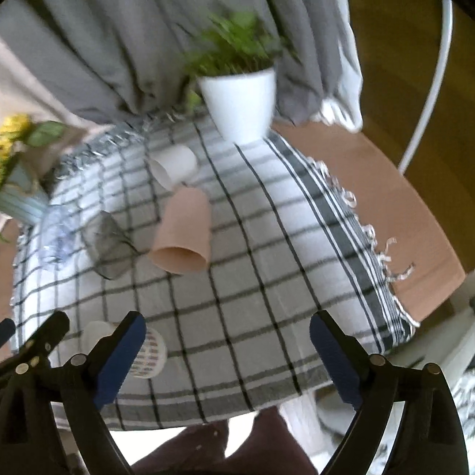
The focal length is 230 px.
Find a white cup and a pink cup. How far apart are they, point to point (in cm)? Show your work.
White cup: at (172, 165), depth ≈ 33.7 cm
Pink cup: at (174, 244), depth ≈ 24.7 cm
Difference across the image ≈ 13.4 cm
Depth difference = 33.7 - 24.7 = 9.0 cm
Total distance = √(difference across the image² + depth difference²) = √(13.4² + 9.0²) = 16.1 cm
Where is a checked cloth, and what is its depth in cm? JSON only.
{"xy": [292, 251], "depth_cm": 29.9}
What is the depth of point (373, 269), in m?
0.265
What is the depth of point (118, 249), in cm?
34.4
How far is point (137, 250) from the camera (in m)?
0.337
